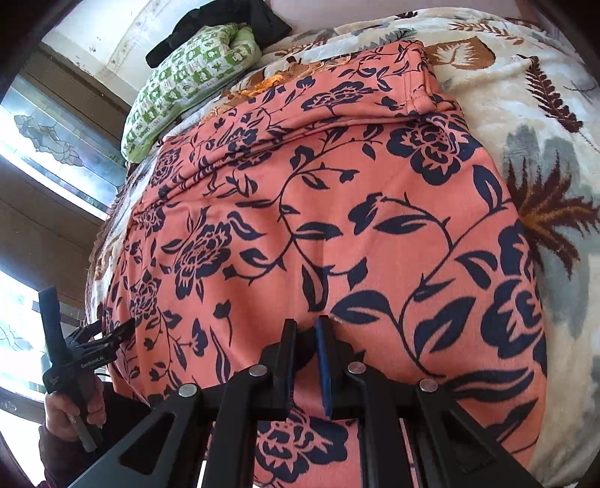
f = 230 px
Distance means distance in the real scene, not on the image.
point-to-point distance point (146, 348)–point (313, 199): 20 cm.
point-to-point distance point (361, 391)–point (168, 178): 35 cm.
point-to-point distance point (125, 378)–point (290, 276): 24 cm.
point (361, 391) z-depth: 7 cm.
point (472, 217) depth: 9 cm.
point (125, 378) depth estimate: 18 cm.
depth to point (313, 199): 15 cm.
